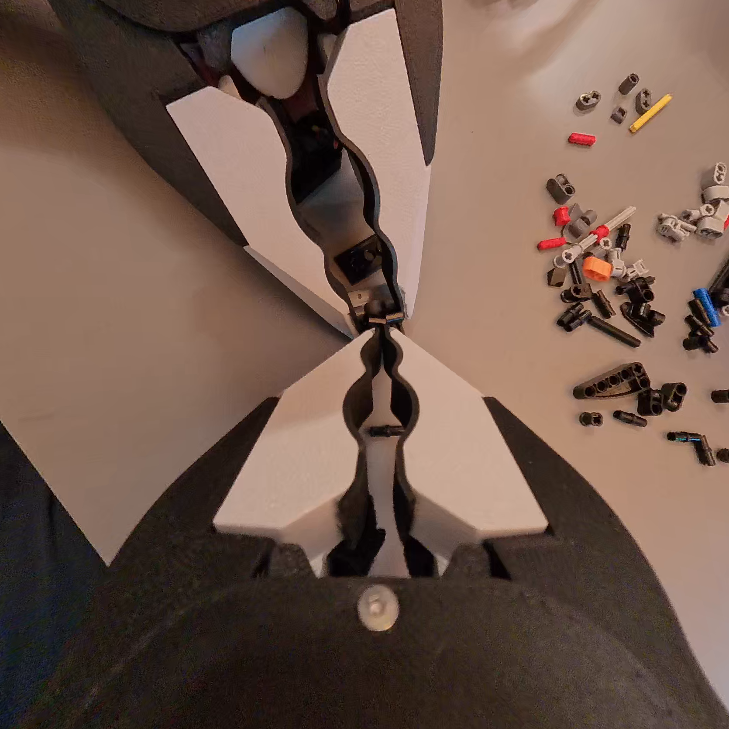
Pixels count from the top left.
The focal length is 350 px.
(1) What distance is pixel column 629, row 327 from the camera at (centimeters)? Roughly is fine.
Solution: Roughly 19 centimeters from the viewpoint.
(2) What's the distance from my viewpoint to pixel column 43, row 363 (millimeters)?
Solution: About 153 millimeters.
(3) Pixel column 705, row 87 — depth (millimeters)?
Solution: About 223 millimeters from the camera.
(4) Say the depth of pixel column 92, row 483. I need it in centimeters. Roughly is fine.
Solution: 15 centimeters from the camera.
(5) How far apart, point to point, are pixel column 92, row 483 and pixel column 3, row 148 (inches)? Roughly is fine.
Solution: ~6 inches
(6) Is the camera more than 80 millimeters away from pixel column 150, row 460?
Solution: yes
